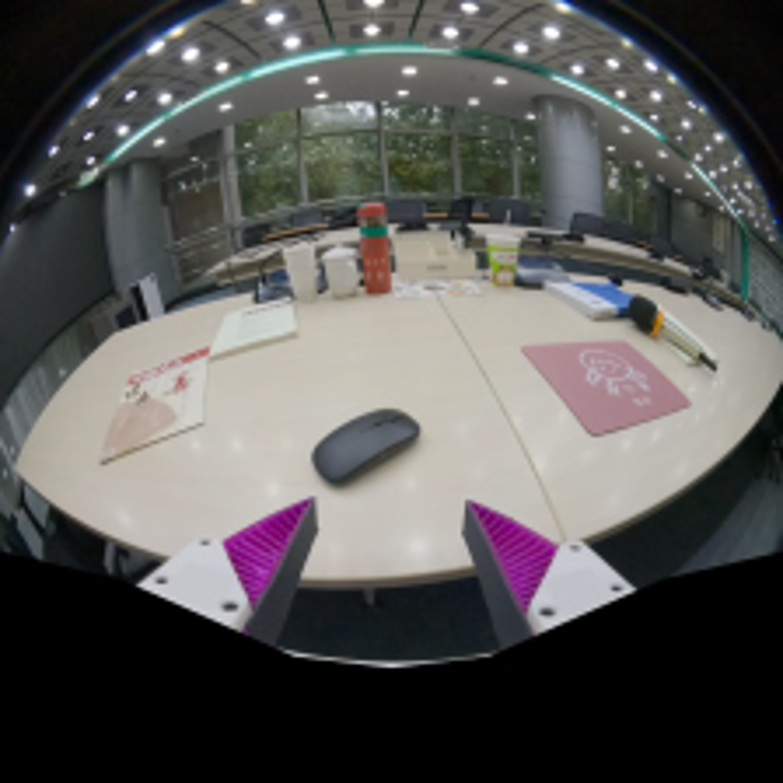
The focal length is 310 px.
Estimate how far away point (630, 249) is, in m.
1.956
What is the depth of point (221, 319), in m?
0.701
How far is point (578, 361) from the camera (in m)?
0.413
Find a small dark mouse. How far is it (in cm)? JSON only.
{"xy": [365, 442], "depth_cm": 28.1}
